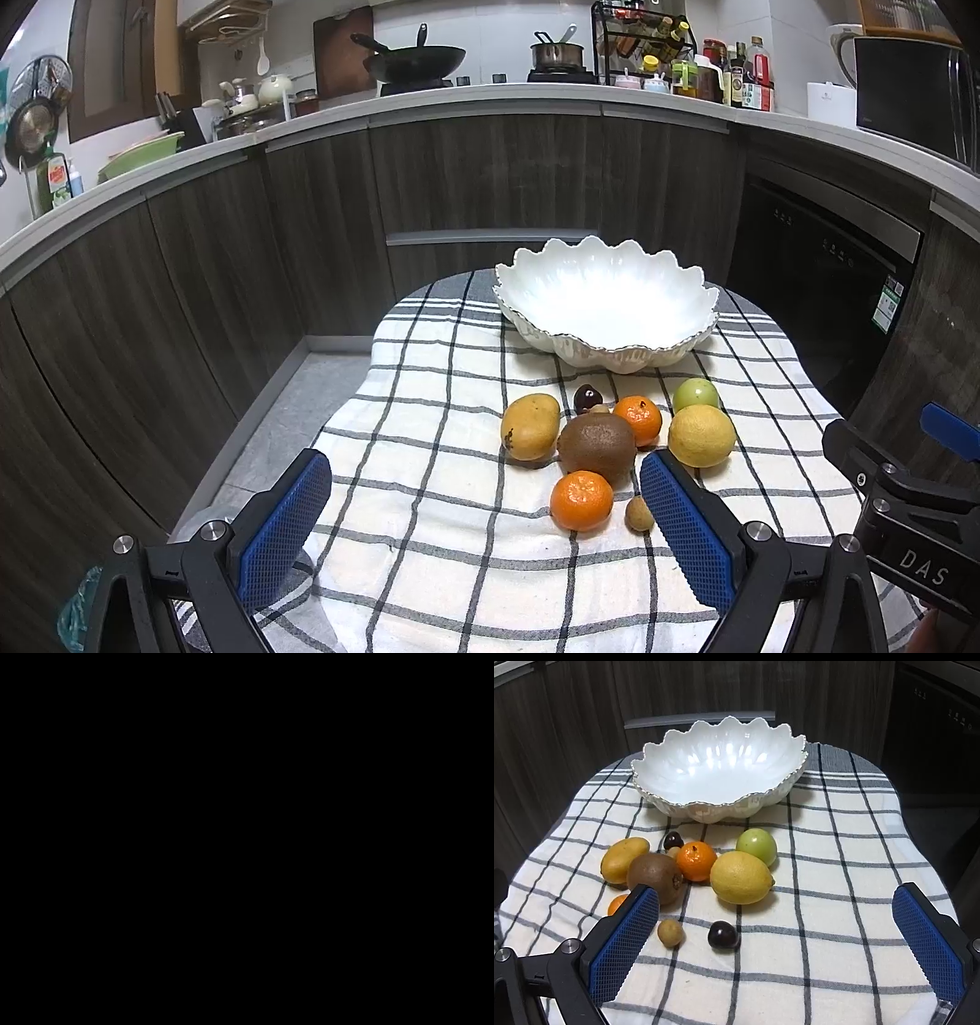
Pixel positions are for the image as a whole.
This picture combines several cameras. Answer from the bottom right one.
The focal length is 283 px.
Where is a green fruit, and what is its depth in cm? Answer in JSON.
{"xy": [756, 846], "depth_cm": 30.6}
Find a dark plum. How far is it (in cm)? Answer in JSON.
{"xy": [722, 934], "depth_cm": 23.2}
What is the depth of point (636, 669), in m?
0.829
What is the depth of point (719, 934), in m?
0.232
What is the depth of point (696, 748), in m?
0.525
